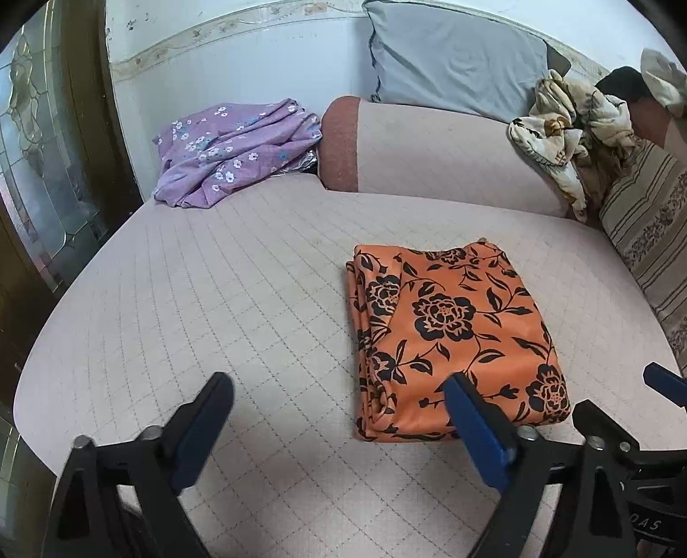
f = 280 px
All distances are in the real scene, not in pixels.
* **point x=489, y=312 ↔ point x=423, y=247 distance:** 23.3 centimetres.
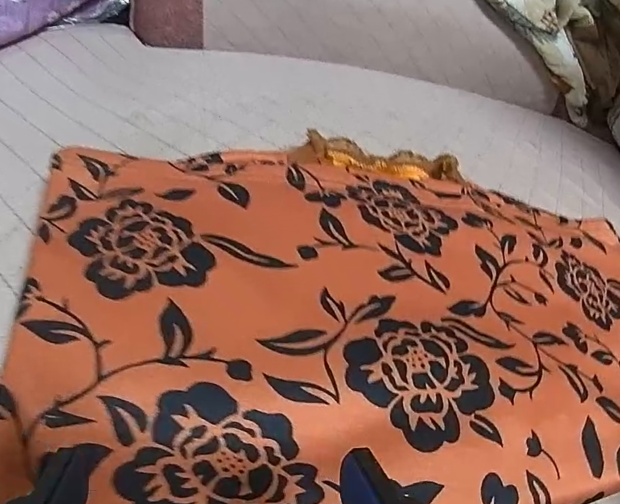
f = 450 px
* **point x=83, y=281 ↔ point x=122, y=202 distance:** 7.1 centimetres.
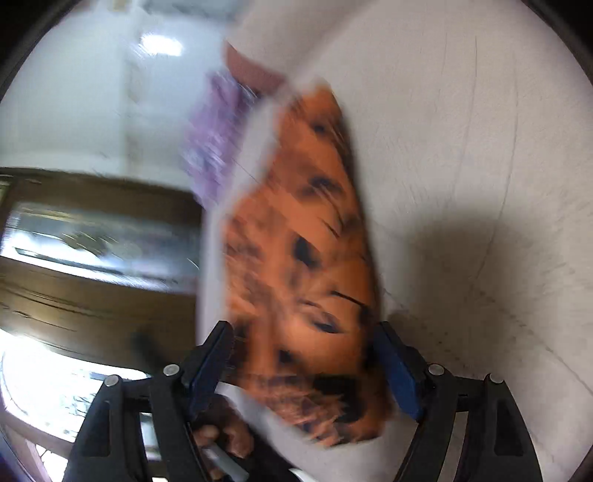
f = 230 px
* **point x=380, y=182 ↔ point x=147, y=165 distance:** 139.2 centimetres.
